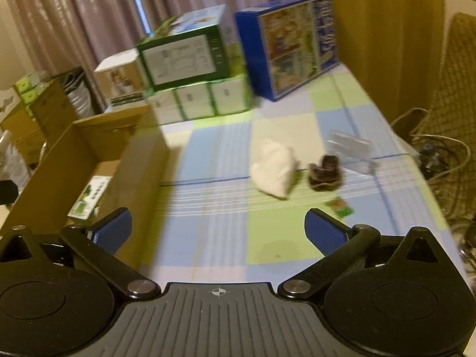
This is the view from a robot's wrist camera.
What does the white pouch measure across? 6.9 cm
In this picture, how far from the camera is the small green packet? 36.4 cm
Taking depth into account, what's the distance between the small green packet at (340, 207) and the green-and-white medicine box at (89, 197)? 46.1 cm
